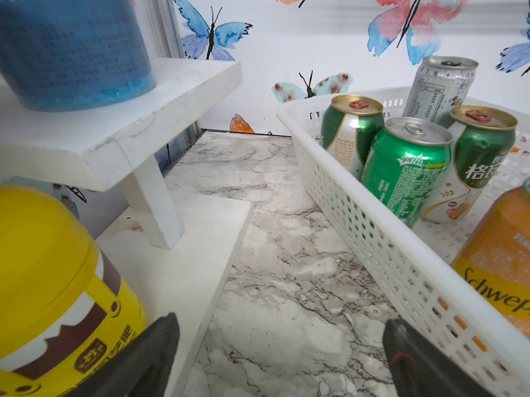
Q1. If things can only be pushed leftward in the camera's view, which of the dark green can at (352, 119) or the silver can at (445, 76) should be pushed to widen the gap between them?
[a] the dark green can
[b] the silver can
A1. a

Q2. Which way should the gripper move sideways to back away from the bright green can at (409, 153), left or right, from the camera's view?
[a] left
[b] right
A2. a

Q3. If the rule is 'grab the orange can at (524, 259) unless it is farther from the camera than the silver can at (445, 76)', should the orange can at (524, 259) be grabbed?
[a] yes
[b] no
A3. a

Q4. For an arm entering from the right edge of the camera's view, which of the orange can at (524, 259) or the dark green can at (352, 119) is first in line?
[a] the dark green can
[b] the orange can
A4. b

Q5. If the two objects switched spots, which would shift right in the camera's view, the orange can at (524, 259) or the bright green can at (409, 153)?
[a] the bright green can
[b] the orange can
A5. a

